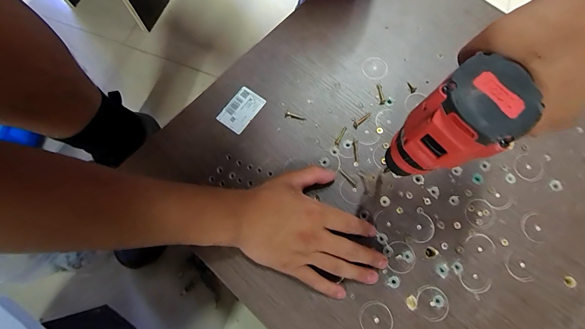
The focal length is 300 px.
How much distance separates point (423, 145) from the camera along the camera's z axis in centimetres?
21.6

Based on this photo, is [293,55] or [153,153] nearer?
[153,153]

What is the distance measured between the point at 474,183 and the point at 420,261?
0.397 feet

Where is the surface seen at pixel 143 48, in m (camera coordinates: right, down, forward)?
(-0.339, -0.264, 0.680)

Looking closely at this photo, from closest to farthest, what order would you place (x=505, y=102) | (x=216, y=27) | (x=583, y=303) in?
(x=505, y=102) < (x=583, y=303) < (x=216, y=27)

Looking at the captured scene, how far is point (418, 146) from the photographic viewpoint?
21.9 centimetres

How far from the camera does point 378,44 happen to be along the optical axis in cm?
42.9

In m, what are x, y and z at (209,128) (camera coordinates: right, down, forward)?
(-0.110, -0.047, 0.394)

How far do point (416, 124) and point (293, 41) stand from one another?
0.920 ft

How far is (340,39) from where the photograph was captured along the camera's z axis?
17.04 inches

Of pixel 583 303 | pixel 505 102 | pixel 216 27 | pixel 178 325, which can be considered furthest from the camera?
pixel 216 27

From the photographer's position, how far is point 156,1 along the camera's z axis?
2.210 ft

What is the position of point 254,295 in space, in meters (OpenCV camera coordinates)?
(-0.043, 0.147, 0.335)

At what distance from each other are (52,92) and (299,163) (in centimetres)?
28.5

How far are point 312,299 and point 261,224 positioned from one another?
107mm

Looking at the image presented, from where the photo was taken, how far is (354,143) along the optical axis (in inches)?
15.21

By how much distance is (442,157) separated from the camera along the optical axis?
206 millimetres

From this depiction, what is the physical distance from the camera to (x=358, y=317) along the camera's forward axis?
1.075ft

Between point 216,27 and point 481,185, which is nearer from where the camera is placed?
point 481,185

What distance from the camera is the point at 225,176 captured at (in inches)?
14.90

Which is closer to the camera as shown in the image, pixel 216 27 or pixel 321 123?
pixel 321 123

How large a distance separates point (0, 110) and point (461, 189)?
0.502 meters

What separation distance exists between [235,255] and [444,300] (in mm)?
241
